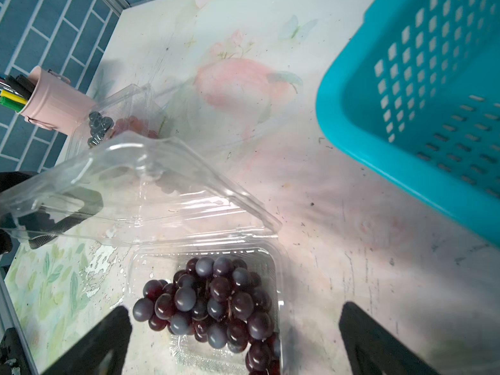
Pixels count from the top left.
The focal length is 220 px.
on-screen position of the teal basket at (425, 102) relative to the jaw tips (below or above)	Above
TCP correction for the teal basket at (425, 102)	Right: 0.159 m / up: 0.068 m
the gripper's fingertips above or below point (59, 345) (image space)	Above
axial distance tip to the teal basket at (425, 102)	0.125 m
